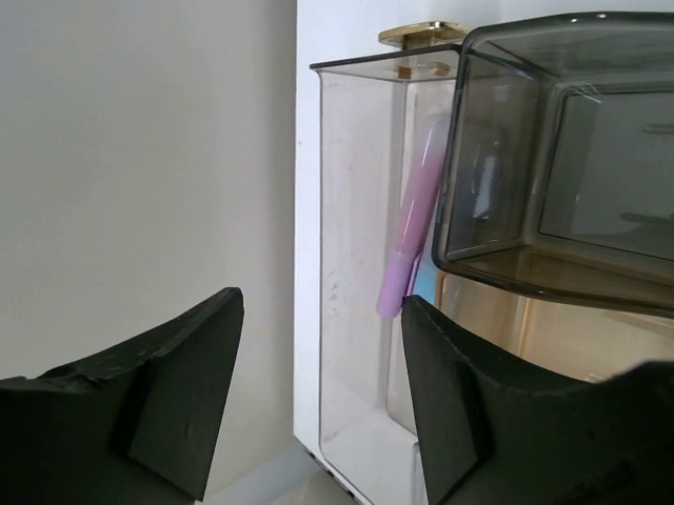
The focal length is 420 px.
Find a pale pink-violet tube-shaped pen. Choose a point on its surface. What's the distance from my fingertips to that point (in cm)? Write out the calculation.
Where the fingertips would meet: at (320, 302), depth ≈ 14.9 cm
Pale pink-violet tube-shaped pen: at (429, 144), depth ≈ 21.0 cm
Ahead = object depth - fingertip depth = 21.0 - 14.9 = 6.1 cm
Right of the fingertips ≈ 5.3 cm
Down from the fingertips ≈ -7.3 cm
Distance = √(ahead² + right² + down²) = √(6.1² + 5.3² + (-7.3)²) = 10.9 cm
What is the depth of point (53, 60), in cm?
22.1
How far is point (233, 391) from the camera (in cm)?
37.0
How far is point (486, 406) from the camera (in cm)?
6.5
